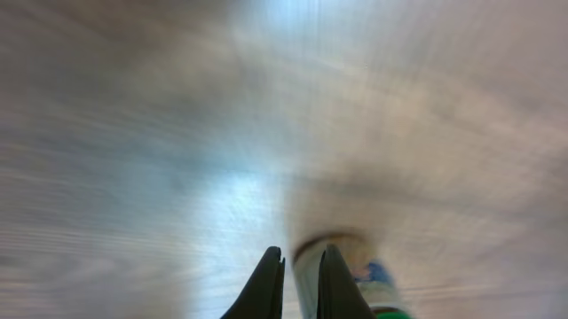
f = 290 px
### the depth at the spot at pixel (509, 34) (centimetres)? A rough figure will do.
about 16 centimetres

### Along the viewing direction, how far away is the spot at pixel (112, 27) (centimetres)? A rough figure will do.
about 12 centimetres

### distance from camera to the spot at pixel (553, 105) (centimetres)? A rough figure will do.
about 19 centimetres

### I'd like to know which is nearer the camera: the spot at pixel (204, 288) or the spot at pixel (319, 31).
the spot at pixel (319, 31)

### Of the spot at pixel (445, 275) and the spot at pixel (28, 210), which is a longer way from the camera?
the spot at pixel (445, 275)

### how far the spot at pixel (319, 31) from the spot at pixel (28, 210)
(in centimetres) A rough figure will do.
about 19 centimetres

